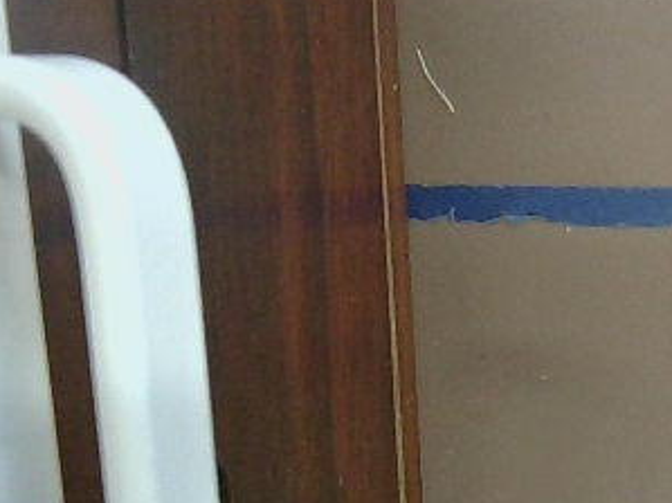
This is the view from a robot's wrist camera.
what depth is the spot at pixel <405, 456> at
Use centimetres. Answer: It's roughly 27 centimetres from the lens.
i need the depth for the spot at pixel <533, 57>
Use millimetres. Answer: Roughly 255 millimetres from the viewpoint.
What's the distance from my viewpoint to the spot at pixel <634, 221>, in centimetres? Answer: It's about 25 centimetres away.
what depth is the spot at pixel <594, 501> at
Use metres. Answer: I'd estimate 0.26 metres.
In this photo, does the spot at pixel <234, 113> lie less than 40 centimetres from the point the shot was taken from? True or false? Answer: True.
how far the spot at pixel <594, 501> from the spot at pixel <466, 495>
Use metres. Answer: It comes to 0.03 metres.
